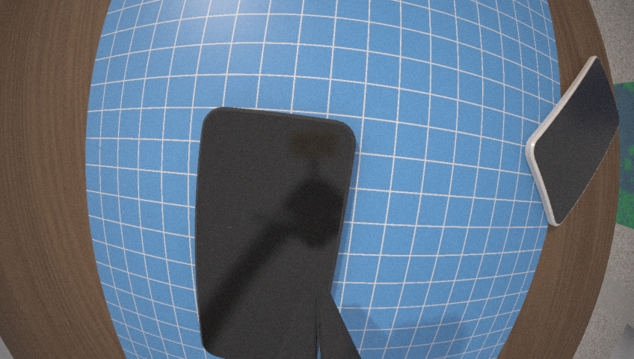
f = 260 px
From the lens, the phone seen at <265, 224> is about 12.3 cm away.
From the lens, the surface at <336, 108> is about 12.5 cm away.
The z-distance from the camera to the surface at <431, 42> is 12.0 cm.
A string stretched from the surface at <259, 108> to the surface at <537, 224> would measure 19.8 cm.
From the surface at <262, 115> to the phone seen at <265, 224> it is 5.2 cm.
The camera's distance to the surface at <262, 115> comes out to 11.7 cm.
